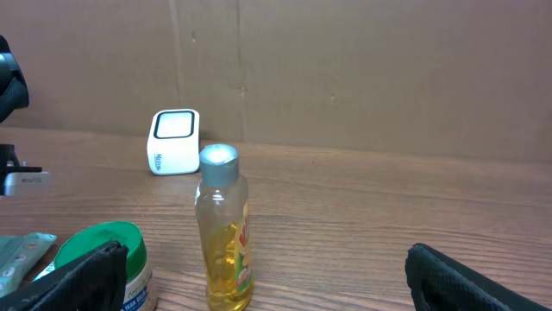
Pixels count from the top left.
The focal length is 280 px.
Claim one: the yellow bottle seen at <221, 194> sits left of the green-lidded jar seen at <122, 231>. Claim two: the yellow bottle seen at <221, 194> sits right of the green-lidded jar. Which claim is false, the second claim or the first claim?
The first claim
Which way in the image would the green-lidded jar need to slide to cover the yellow bottle seen at <221, 194>, right or left?
Right
